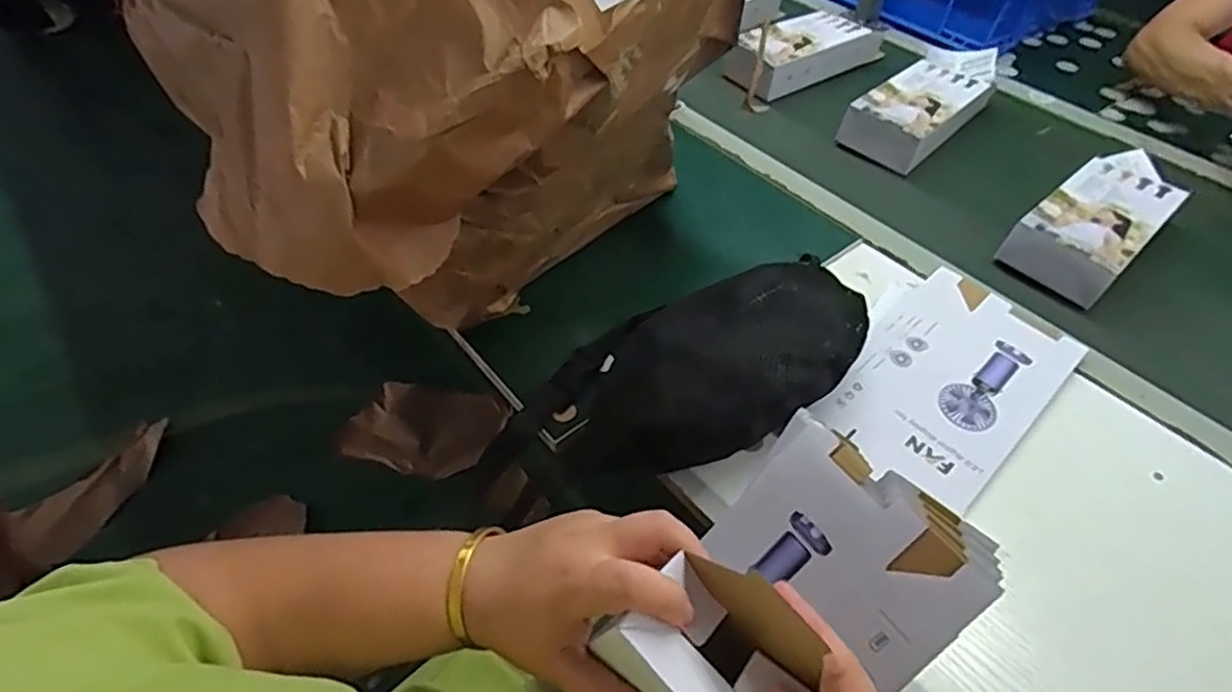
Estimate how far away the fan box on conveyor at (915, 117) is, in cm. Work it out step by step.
Edge pixels: (884, 167), (994, 72)
Actual size ≈ 18.1 cm
Size in the image = √((994 − 884)² + (167 − 72)²) = 145 px
Focal length ≈ 680 px
Depth = focal length × actual size ÷ size in the image = 680 × 18.1 ÷ 145 = 84.9 cm
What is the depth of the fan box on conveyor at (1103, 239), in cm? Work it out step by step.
Edge pixels: (1149, 155), (1037, 283)
Actual size ≈ 17.4 cm
Size in the image = √((1149 − 1037)² + (283 − 155)²) = 170 px
Depth = focal length × actual size ÷ size in the image = 680 × 17.4 ÷ 170 = 69.6 cm
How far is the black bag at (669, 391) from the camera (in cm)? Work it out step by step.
Edge pixels: (472, 470), (866, 311)
Actual size ≈ 34.4 cm
Size in the image = √((866 − 472)² + (470 − 311)²) = 425 px
Depth = focal length × actual size ÷ size in the image = 680 × 34.4 ÷ 425 = 55.0 cm
